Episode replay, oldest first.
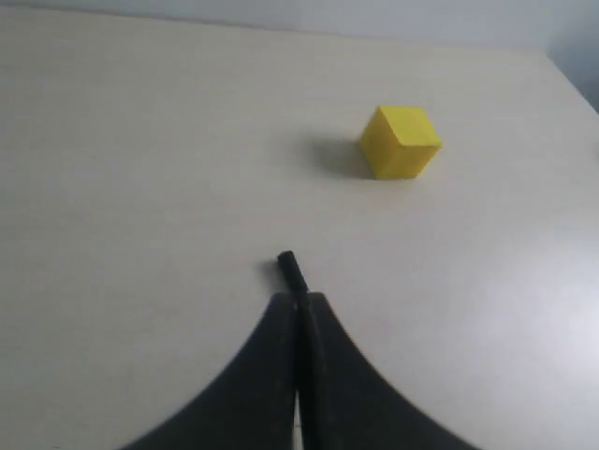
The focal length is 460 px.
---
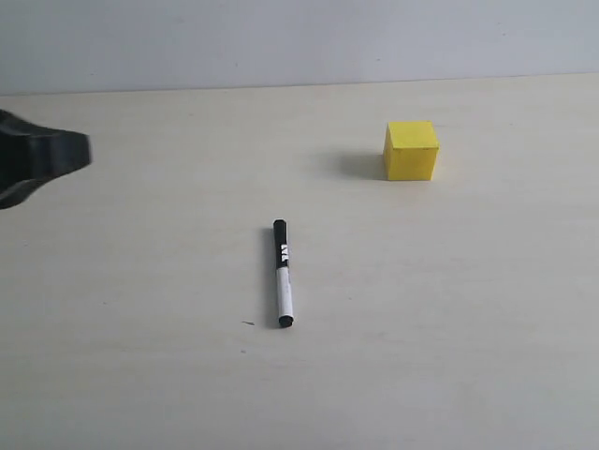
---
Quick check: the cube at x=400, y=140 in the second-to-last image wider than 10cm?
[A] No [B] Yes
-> A
